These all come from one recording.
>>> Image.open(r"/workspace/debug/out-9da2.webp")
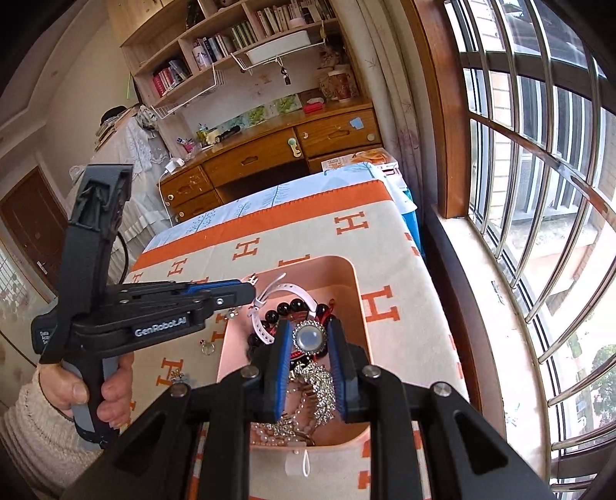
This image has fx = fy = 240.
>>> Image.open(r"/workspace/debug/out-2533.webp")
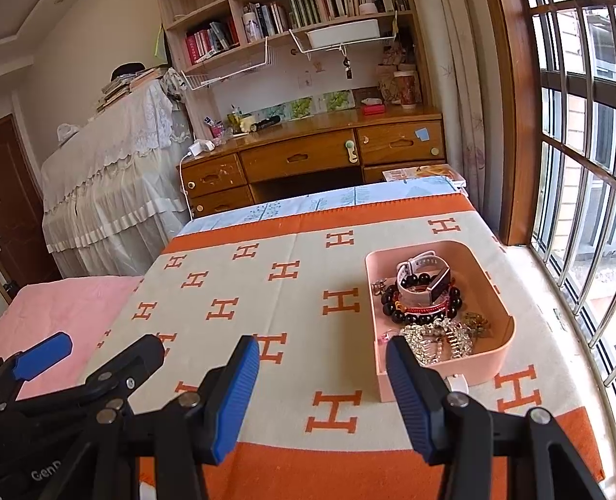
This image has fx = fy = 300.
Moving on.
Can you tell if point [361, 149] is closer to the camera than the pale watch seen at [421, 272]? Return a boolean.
False
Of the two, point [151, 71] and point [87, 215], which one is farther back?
Point [87, 215]
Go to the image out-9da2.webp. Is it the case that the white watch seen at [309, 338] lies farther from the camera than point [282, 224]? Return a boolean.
False
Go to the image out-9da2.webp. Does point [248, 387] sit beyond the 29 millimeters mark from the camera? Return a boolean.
True
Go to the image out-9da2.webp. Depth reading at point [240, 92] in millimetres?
1139 millimeters
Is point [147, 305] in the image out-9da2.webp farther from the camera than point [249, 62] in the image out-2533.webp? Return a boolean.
False
